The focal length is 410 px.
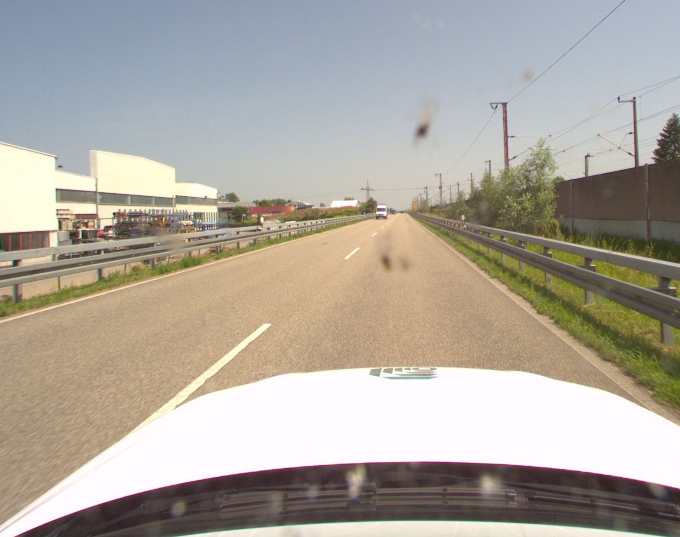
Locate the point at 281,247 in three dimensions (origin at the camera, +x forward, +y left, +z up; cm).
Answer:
(1831, 234, 96)

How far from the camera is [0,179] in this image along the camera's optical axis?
31.2 metres

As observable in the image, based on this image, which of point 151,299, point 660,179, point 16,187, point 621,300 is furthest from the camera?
point 16,187

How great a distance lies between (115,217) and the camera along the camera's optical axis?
59439mm

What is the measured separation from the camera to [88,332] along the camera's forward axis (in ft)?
19.4

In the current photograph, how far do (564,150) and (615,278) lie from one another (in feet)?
120

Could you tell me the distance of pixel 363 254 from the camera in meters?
14.7

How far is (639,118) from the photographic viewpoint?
33.5 m

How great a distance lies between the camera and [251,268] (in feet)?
37.9

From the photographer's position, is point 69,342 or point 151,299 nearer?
point 69,342

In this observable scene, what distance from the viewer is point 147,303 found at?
7.60 meters

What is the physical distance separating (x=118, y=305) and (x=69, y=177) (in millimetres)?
52009

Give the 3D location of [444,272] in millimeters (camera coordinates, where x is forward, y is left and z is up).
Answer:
(9917, -2605, -97)

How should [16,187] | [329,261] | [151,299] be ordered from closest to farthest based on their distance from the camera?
[151,299] → [329,261] → [16,187]

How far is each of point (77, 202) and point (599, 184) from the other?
5456cm

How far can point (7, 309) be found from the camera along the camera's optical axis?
290 inches

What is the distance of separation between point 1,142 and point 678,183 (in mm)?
39498

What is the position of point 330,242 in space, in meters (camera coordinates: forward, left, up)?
(20.54, 0.29, 1.31)

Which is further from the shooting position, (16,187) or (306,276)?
(16,187)

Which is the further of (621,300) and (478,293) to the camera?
(478,293)

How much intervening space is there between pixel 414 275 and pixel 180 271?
609cm

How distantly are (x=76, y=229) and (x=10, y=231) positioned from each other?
19.7 m

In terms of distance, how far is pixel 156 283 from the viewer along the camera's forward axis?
9.26m
